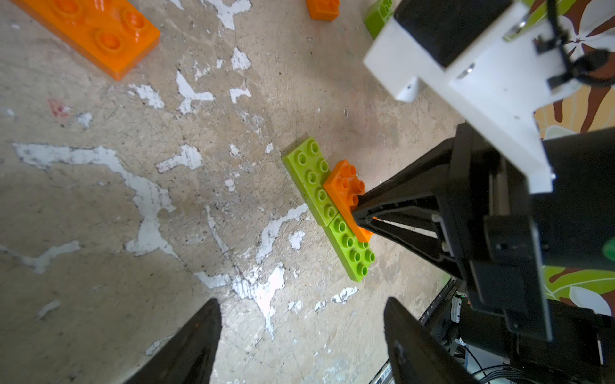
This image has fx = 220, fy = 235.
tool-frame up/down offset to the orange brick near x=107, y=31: 103 mm up
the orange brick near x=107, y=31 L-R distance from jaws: 87 mm left
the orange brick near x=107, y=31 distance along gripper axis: 52 mm
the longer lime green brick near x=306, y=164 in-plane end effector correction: 1 mm right / 28 mm up
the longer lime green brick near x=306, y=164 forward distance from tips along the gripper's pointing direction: 96 mm
